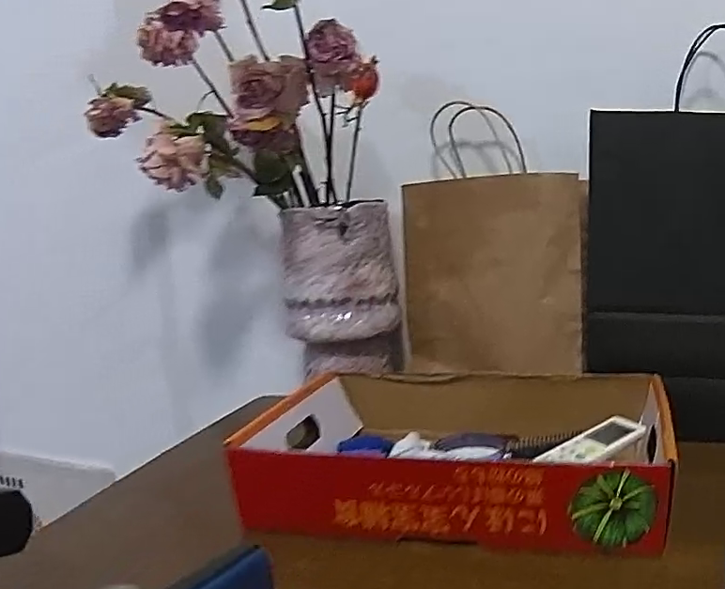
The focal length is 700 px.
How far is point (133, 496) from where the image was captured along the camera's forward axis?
60.9 centimetres

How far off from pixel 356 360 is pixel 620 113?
383mm

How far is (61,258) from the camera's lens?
42.55 inches

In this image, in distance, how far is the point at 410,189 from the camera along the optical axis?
31.14 inches

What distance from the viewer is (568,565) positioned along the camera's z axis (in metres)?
0.42

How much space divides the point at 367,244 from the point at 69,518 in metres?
0.41

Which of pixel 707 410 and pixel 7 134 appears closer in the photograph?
pixel 707 410

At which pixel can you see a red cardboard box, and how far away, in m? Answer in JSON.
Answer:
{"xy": [450, 504], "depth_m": 0.458}

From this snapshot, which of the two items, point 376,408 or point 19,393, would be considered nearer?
point 376,408

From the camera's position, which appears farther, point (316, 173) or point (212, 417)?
point (212, 417)

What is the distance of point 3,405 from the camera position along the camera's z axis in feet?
3.97

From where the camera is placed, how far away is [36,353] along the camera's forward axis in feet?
3.75

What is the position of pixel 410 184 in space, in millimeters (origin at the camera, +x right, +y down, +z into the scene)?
(55, -130, 819)

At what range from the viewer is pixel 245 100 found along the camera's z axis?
25.74 inches

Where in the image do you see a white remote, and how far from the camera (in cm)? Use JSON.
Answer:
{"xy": [595, 439], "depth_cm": 54.6}

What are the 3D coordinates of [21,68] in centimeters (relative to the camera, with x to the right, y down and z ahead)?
(-60.9, -40.3, 107.2)

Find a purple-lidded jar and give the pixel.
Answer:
(469,443)

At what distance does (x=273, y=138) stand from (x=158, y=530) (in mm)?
378

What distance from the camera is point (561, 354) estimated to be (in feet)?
2.30

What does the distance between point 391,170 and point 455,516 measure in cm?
48.2
